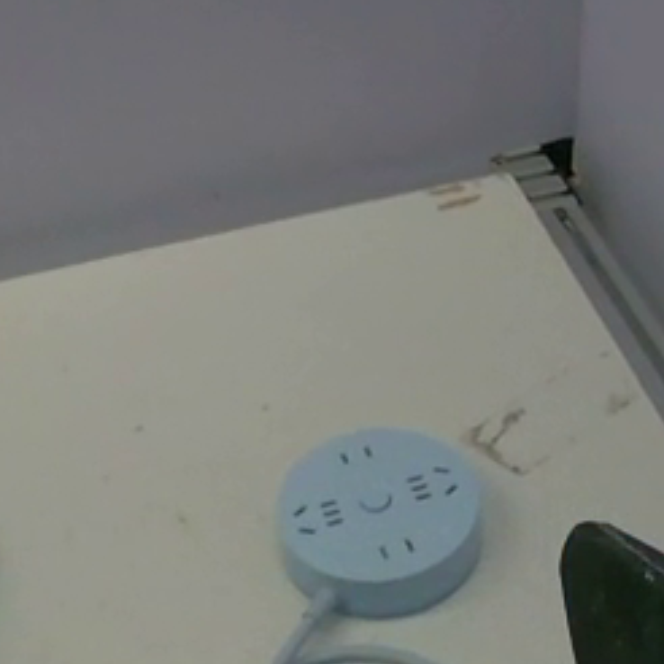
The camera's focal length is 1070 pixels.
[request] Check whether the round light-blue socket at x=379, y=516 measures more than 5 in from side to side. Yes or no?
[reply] No
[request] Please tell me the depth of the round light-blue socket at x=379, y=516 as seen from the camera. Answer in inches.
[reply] 20.3 in
